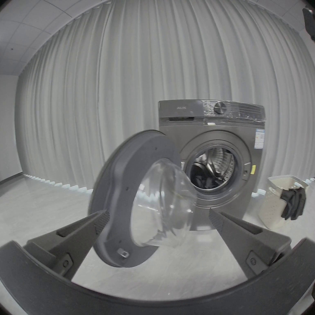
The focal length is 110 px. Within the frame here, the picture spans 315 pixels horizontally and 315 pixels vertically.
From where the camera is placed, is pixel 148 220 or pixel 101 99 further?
pixel 101 99

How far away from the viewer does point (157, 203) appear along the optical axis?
0.251m

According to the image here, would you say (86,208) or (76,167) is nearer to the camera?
(86,208)

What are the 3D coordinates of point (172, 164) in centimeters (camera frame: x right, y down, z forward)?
(5.1, 2.6, 35.6)

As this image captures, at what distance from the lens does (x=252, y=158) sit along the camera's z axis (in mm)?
477

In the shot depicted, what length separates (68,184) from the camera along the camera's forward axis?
4.200ft

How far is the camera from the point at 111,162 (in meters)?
0.193

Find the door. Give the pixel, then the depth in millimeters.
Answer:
[132,197], 213 millimeters

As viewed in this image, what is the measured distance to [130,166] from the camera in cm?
20.5

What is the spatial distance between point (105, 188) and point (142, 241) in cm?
18.3

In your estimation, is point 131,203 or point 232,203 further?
point 232,203

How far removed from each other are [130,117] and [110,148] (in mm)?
362

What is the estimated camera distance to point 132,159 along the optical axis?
0.680 ft

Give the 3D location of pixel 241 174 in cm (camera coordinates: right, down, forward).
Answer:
(48.8, 10.1, 51.6)

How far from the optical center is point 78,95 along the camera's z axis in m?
0.909

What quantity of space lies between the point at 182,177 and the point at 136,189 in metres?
0.195

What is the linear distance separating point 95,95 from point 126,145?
1059 mm

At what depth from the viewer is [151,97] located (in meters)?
0.933
